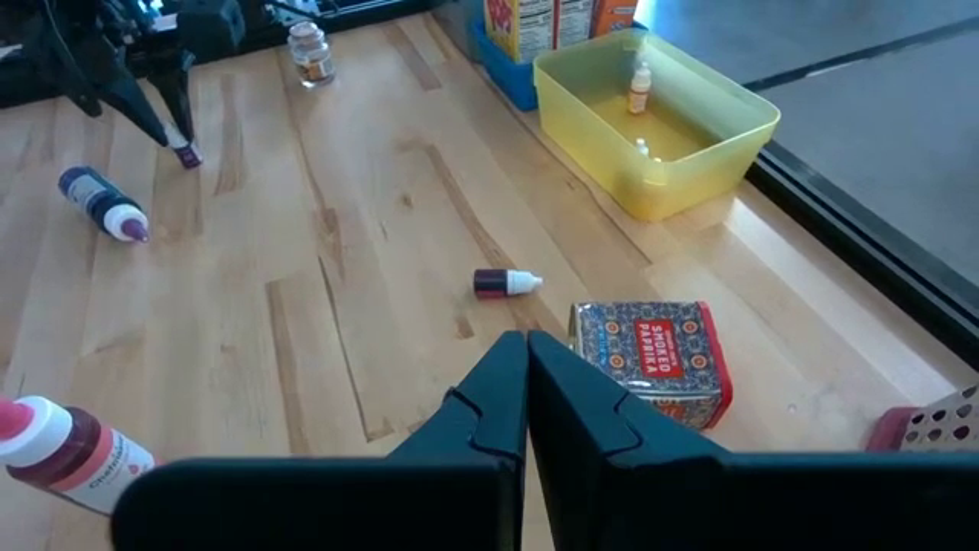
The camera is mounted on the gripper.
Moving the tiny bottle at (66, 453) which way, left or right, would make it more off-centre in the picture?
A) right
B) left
B
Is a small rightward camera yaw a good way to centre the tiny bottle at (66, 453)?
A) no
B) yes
A
